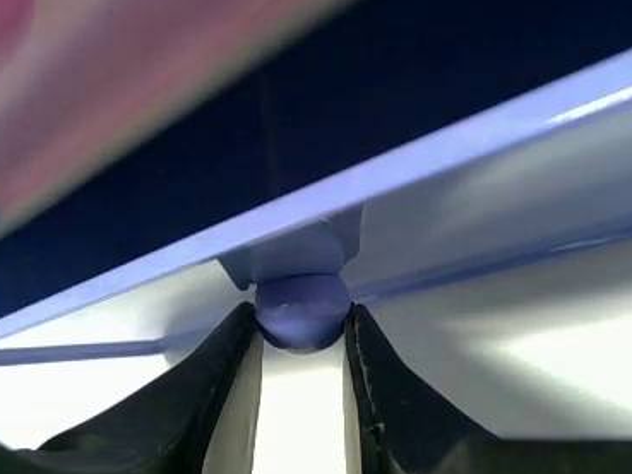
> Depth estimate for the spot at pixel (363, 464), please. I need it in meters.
~0.074 m
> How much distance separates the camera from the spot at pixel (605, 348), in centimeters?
~12.9 cm
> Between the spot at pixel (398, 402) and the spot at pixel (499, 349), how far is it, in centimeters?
~6.2 cm
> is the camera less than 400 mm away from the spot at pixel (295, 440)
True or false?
true
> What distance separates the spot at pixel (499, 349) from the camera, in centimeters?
~14.5 cm
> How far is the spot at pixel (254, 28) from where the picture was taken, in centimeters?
~8.2 cm
